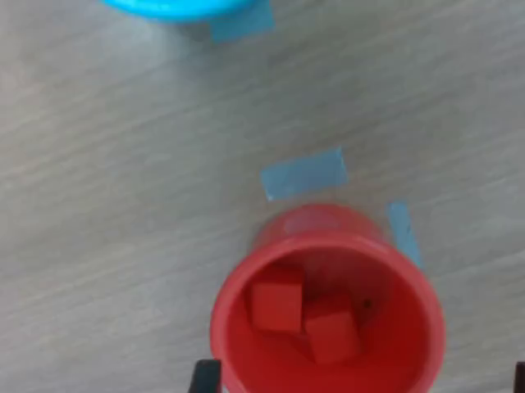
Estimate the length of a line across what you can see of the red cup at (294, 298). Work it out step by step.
True size ≈ 8.6 cm
Endpoints: (217, 298), (436, 298)
Apparent size = 436 - 217 = 219 px
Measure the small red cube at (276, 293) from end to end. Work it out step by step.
True size ≈ 3.3 cm
Endpoints: (275, 331), (278, 267)
Apparent size = √((278 - 275)² + (331 - 267)²) = 64 px
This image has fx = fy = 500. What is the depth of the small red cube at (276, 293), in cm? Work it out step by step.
Distance = focal length × true size / apparent size = 500 × 3.3 / 64 = 25.8 cm
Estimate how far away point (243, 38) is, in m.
0.245
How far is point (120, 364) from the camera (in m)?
0.304
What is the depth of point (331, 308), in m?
0.253
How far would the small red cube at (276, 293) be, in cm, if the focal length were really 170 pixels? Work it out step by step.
Distance = focal length × true size / apparent size = 170 × 3.3 / 64 = 8.8 cm
